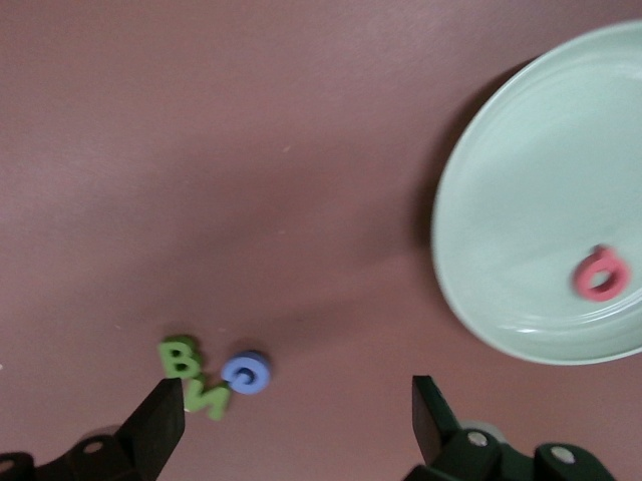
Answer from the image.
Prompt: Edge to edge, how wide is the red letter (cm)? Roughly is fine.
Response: Roughly 3 centimeters

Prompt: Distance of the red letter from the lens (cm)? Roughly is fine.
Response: Roughly 25 centimeters

